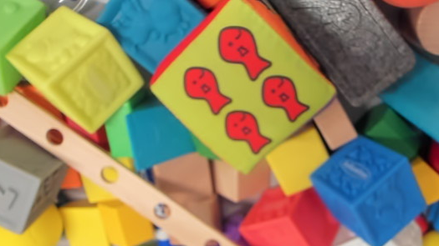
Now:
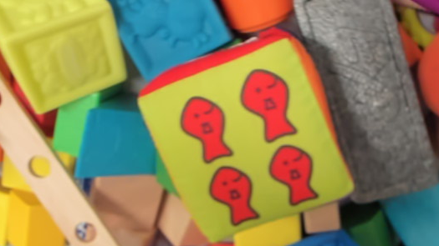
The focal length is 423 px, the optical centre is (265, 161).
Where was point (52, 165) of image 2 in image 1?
[117, 169]
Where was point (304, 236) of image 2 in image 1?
[331, 153]
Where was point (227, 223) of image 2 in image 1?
[250, 154]
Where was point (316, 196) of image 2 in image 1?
[308, 107]
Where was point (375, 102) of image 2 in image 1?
[338, 17]
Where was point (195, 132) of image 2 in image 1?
[198, 95]
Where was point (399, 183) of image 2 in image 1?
[385, 76]
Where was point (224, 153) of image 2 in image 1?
[226, 102]
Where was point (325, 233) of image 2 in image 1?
[347, 144]
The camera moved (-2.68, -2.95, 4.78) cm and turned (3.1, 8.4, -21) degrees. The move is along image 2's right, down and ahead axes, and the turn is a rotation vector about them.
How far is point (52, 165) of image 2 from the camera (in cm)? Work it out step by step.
Match in image 1: (117, 169)
Lens distortion: small
With the camera's turn undone = (117, 169) rotated by (-3.1, -8.4, 21) degrees = (48, 124)
Disparity in y = 124 - 165 = -41 px
Pixels from centre = 124 - 161 = -37 px
Depth = (focal length * move down - pixels from centre * move ahead) / disparity = (423 * (-2.95) - (-37) * 4.78) / (-41) = (-1247.85 - (-176.86)) / (-41) = -1070.99 / (-41) = 26.1 cm
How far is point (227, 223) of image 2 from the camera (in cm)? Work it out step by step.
Match in image 1: (250, 154)
Lens distortion: small
With the camera's turn undone = (250, 154) rotated by (-3.1, -8.4, 21) degrees = (188, 160)
Disparity in y = 160 - 223 = -63 px
Pixels from centre = 160 - 161 = -1 px
Depth = (focal length * move down - pixels from centre * move ahead) / disparity = (423 * (-2.95) - (-1) * 4.78) / (-63) = (-1247.85 - (-4.78)) / (-63) = -1243.07 / (-63) = 19.7 cm
